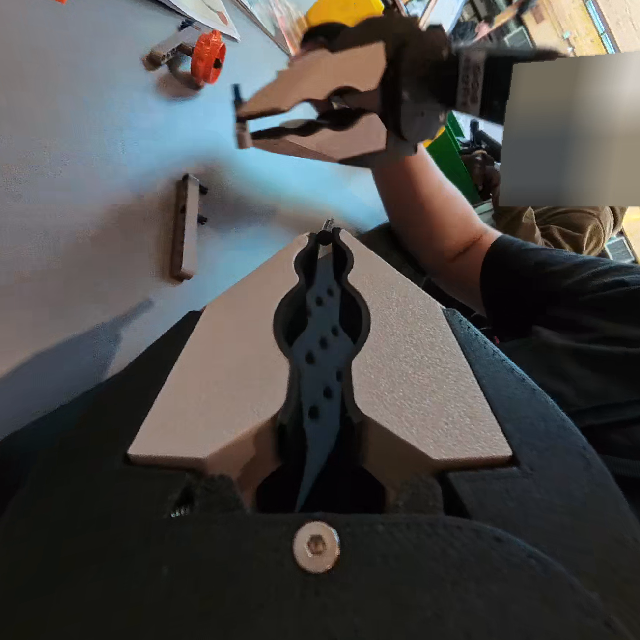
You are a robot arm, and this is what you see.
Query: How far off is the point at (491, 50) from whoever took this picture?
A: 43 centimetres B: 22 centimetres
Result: B
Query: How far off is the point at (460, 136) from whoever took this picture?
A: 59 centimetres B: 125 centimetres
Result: B
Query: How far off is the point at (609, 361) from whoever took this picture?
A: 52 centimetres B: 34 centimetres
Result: B
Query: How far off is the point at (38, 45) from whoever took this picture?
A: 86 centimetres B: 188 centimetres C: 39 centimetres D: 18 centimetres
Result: D
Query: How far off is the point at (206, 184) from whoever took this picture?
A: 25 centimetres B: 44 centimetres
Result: A
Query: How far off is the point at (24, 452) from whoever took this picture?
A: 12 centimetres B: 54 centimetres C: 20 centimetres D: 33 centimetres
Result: A
